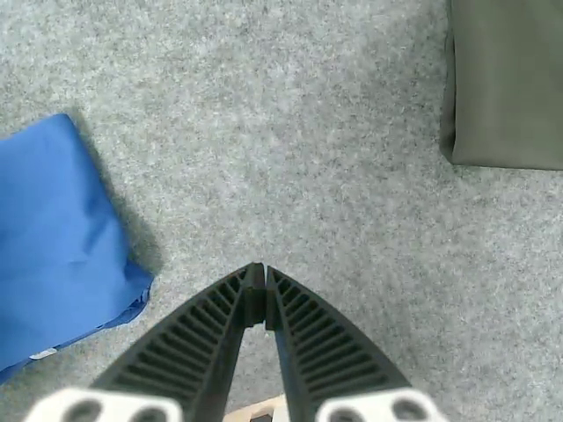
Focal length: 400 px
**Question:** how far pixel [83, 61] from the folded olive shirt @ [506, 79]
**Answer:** 273 millimetres

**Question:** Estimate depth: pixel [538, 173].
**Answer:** 249 millimetres

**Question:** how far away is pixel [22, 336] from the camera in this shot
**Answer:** 259 millimetres

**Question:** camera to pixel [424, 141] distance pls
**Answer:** 253 millimetres

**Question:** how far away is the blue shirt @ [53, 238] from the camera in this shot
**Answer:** 257 millimetres

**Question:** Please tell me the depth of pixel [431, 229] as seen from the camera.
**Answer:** 254 millimetres

